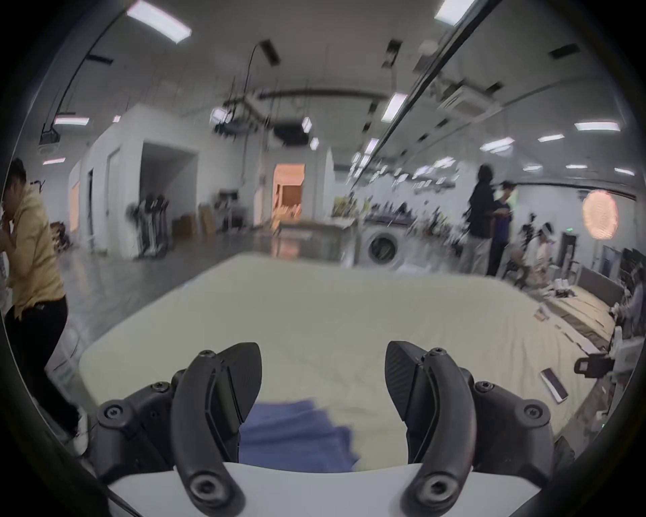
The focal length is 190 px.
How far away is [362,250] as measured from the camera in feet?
7.493

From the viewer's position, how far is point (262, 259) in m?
1.187

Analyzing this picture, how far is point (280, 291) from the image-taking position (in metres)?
0.789

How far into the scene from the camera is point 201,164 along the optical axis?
425.7cm

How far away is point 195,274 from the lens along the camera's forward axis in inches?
90.04

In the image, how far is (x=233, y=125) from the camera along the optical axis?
14.997 ft

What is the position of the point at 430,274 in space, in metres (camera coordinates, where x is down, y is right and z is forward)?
(0.102, 0.714, 1.151)

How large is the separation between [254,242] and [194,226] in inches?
77.61

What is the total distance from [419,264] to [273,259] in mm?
3269

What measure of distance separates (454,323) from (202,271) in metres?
2.860

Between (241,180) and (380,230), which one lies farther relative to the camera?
(241,180)

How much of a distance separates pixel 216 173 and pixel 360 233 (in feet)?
17.185

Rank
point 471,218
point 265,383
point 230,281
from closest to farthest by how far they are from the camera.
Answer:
1. point 265,383
2. point 230,281
3. point 471,218

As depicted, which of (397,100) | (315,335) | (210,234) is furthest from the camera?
(210,234)

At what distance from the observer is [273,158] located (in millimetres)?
6466

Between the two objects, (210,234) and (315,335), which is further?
(210,234)

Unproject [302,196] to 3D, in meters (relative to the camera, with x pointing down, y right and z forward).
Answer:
(-2.340, -0.774, 6.894)

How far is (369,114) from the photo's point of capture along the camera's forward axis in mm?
6864

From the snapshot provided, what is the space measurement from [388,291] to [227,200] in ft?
19.250

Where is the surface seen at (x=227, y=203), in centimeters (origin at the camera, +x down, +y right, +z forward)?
(-173.5, -301.5, 535.3)

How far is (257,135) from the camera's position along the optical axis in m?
5.650

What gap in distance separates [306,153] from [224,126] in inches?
123.63

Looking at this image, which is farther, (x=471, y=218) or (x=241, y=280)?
(x=471, y=218)
